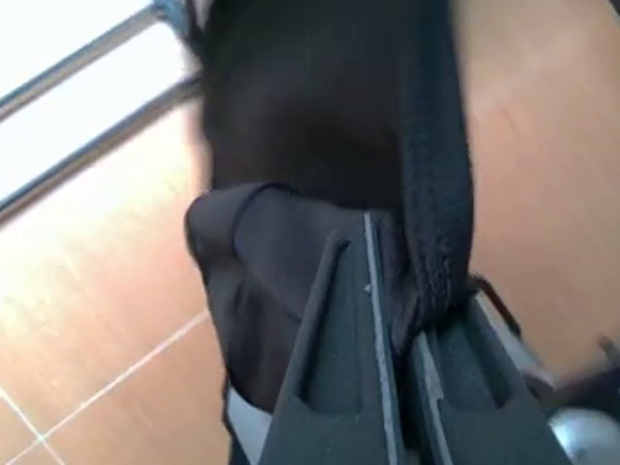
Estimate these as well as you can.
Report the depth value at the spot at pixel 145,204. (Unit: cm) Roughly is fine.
122 centimeters
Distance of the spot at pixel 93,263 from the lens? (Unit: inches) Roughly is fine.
47 inches
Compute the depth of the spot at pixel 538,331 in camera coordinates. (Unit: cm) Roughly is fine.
134 centimeters
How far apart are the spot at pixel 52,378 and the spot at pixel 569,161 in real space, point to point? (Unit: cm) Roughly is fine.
125 centimeters
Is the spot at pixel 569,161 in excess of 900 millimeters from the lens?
yes
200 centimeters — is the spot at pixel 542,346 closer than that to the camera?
yes
